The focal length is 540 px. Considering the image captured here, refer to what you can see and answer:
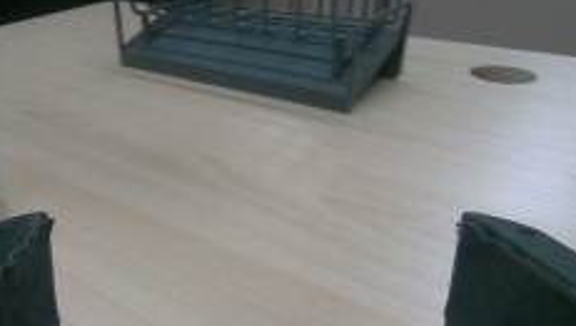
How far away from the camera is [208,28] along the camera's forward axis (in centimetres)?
50.2

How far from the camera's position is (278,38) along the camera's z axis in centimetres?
46.6

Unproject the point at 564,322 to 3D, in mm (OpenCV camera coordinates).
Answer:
(36, 21, 76)

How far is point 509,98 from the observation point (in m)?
0.435

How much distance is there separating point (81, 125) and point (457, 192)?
0.809 ft

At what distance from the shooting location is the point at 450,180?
31.5cm

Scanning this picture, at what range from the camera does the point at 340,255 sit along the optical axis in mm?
248

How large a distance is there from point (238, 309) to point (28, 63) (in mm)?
396

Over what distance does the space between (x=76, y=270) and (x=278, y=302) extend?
0.090 metres

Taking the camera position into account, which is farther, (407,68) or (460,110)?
(407,68)

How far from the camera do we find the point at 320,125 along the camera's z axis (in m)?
0.379

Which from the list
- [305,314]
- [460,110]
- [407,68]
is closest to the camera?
[305,314]

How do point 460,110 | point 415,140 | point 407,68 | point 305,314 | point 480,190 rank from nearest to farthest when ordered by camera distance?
point 305,314 < point 480,190 < point 415,140 < point 460,110 < point 407,68

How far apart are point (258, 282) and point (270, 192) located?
0.076 metres

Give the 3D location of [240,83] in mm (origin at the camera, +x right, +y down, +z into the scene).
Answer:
(-39, -63, 435)

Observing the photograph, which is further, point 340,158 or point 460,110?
point 460,110

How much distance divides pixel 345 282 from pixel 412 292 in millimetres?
27

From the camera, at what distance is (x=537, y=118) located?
0.399 meters

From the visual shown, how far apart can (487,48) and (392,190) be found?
1.005 ft

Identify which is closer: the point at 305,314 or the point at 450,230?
the point at 305,314

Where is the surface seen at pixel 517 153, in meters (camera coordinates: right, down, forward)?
(0.135, -0.005, 0.350)

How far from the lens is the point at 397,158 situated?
338 mm

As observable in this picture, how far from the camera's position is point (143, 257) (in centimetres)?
23.7
